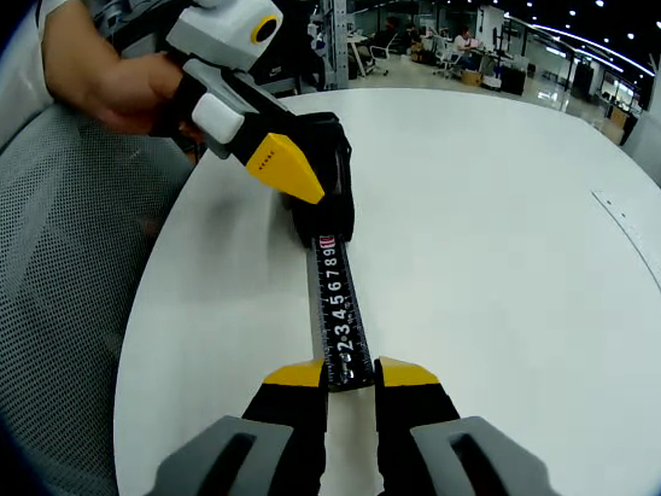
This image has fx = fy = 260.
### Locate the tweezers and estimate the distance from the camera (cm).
No tweezers in view, so I can't say.

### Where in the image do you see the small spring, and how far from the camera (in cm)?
I don't see the small spring anywhere in the frame.

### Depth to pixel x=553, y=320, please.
Its depth is about 13.3 centimetres.

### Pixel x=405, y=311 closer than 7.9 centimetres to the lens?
No.

